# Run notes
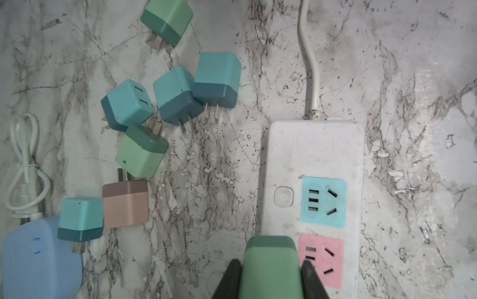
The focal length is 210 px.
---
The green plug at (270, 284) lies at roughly 0.076 meters from the camera.
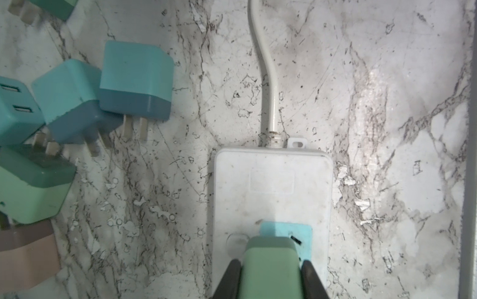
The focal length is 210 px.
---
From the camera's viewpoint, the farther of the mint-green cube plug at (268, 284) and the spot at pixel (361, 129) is the spot at pixel (361, 129).
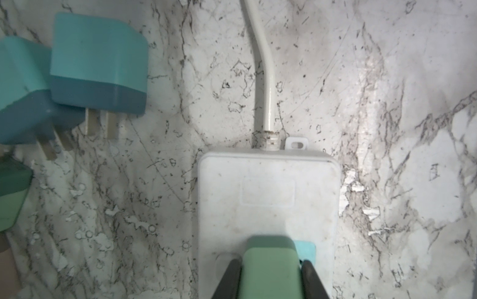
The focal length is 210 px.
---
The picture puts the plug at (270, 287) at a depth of 0.074 meters.
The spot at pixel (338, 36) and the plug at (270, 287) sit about 0.134 meters from each other.
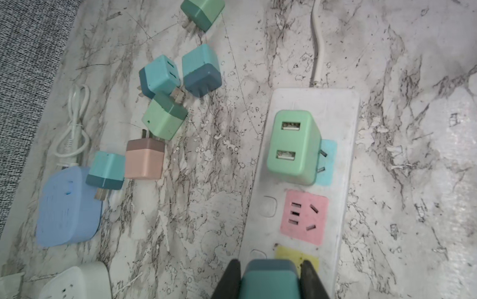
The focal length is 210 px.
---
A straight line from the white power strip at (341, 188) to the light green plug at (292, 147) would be 0.057 meters long.
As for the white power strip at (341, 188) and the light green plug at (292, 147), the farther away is the white power strip.
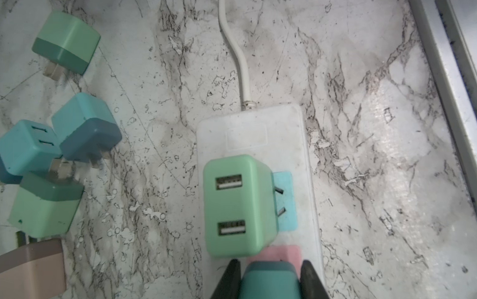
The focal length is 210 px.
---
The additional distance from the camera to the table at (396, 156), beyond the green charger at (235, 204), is 0.046 meters.
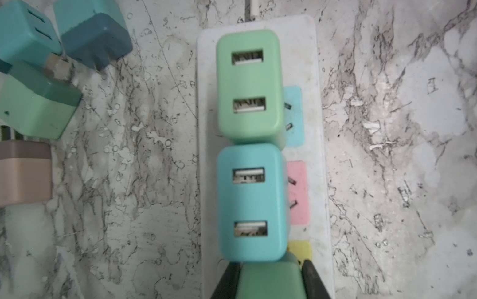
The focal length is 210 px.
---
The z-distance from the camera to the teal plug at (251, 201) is 0.076 meters.
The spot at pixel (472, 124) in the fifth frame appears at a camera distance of 0.119 meters.
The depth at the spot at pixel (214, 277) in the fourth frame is 0.216 meters.
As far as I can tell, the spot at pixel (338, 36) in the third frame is 0.123 meters from the camera.
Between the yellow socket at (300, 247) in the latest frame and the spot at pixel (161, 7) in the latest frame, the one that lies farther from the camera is the spot at pixel (161, 7) in the latest frame.
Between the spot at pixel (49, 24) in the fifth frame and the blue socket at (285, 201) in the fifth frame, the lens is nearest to the blue socket at (285, 201) in the fifth frame.
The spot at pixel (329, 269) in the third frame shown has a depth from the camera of 0.108 meters.
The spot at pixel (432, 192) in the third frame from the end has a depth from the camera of 0.138 meters.
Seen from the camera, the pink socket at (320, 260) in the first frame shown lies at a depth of 0.149 meters.
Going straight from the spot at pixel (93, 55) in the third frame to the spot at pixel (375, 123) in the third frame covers 0.167 meters.
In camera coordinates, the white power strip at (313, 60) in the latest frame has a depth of 0.119 meters.
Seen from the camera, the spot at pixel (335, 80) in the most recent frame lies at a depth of 0.143 meters.
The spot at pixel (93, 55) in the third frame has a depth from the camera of 0.124 meters.
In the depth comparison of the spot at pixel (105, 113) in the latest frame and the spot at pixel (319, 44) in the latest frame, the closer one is the spot at pixel (319, 44) in the latest frame.
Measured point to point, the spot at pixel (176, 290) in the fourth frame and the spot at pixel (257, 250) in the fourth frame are 0.127 meters apart.
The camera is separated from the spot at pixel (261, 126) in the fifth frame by 0.139 meters.
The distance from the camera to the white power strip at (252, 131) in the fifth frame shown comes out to 0.140 meters.
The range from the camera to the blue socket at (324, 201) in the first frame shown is 0.153 meters.
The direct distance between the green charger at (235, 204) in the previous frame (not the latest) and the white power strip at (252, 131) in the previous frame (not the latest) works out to 0.064 meters.
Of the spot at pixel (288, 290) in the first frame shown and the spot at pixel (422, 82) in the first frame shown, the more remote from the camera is the spot at pixel (422, 82) in the first frame shown.
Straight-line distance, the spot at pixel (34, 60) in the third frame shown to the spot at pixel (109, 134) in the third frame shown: 0.050 meters.
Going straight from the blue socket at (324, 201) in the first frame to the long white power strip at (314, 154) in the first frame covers 0.036 meters.
